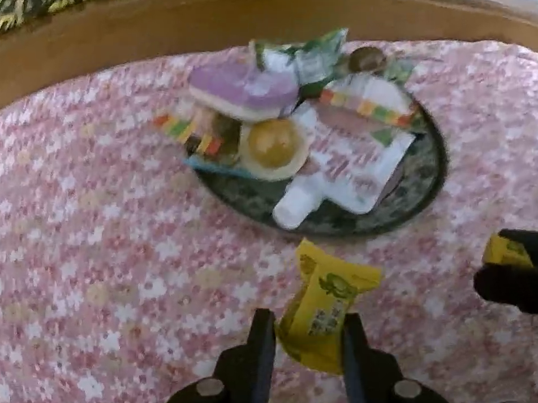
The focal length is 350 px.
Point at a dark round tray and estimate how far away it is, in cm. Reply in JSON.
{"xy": [423, 167], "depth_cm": 22.4}
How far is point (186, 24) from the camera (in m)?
0.228
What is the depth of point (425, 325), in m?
0.169
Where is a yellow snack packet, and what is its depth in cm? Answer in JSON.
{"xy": [310, 327], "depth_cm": 11.3}
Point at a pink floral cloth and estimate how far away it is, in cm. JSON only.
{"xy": [52, 266], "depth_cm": 16.4}
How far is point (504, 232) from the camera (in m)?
0.149
